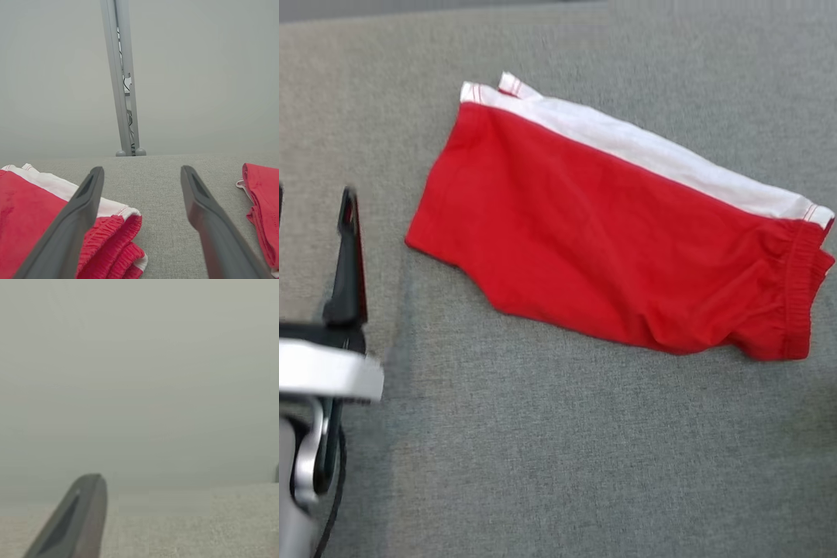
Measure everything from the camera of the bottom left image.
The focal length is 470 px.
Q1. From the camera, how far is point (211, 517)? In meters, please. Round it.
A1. I'd say 0.31 meters.

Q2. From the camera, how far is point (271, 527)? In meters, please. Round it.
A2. I'd say 0.29 meters.

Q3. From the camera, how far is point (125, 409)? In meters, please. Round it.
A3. I'd say 0.60 meters.

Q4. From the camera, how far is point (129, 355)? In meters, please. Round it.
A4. I'd say 0.58 meters.

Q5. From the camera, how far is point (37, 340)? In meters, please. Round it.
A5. I'd say 0.57 meters.

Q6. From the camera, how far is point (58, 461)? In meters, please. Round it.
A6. I'd say 0.62 meters.

